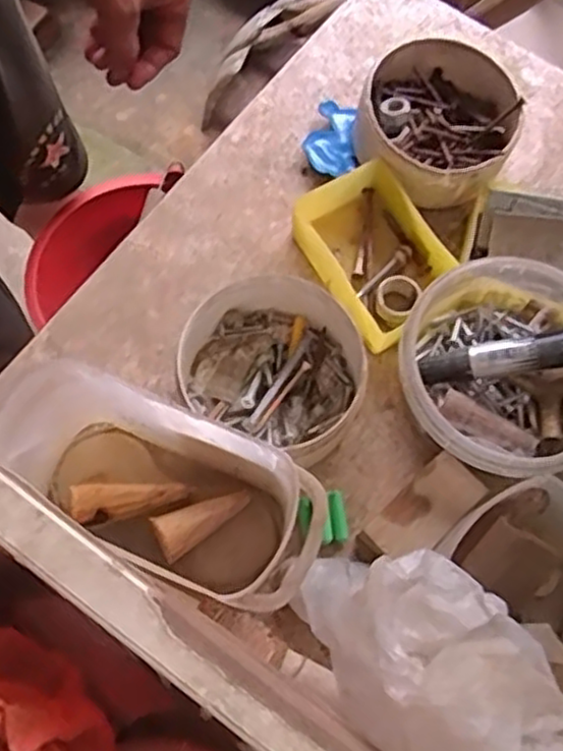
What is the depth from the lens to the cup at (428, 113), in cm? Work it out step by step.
Edge pixels: (438, 37), (438, 209)
Real span across the view ≈ 10.4 cm
Span in the image = 209 - 37 = 172 px
Focal length ≈ 730 px
Distance = focal length * real span / span in the image = 730 * 10.4 / 172 = 44.1 cm
